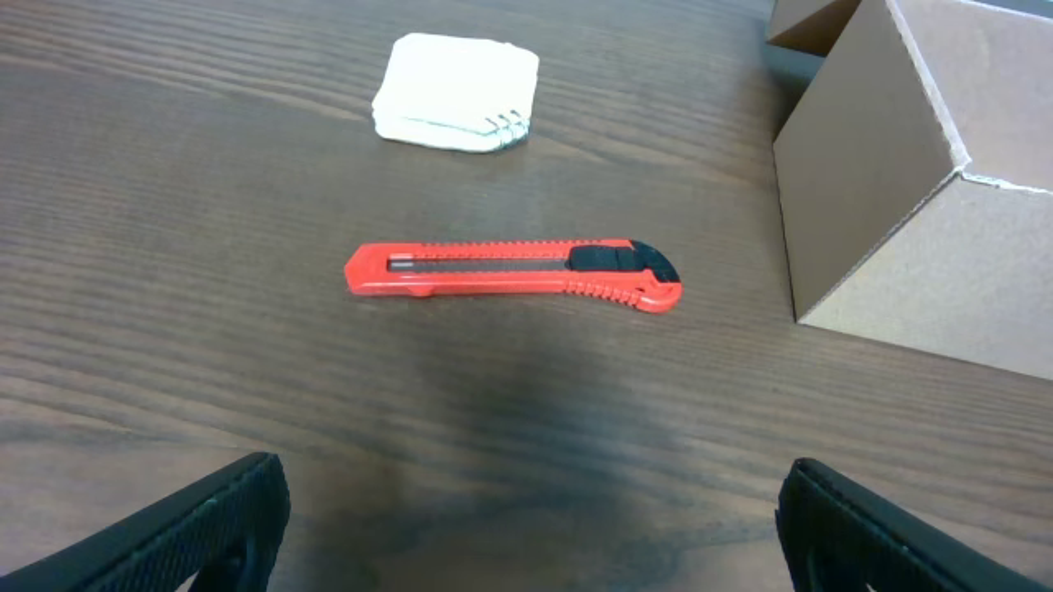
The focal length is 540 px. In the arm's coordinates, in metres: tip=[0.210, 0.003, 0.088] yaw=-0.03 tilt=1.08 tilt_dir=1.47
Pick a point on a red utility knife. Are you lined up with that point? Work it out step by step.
Red utility knife: at (616, 270)
Where the gripper would land, going straight down: (487, 571)
Error right in the picture ≈ 0.049 m
Error up in the picture ≈ 0.122 m
Picture right, in the arm's axes = (cos(yaw), sin(yaw)) = (cos(-0.03), sin(-0.03)) = (1.000, -0.030)
Picture up, in the arm's axes = (-sin(yaw), cos(yaw)) = (0.030, 1.000)
Move = error right * picture right + error up * picture up = 0.049 * (1.000, -0.030) + 0.122 * (0.030, 1.000) = (0.053, 0.121) m
Target = tip + move = (0.210, 0.003) + (0.053, 0.121) = (0.263, 0.124) m
Distance to move = sqrt(0.053^2 + 0.121^2) = 0.132 m
Lined up (within 0.02 m)? 0.132 >= 0.02, so no
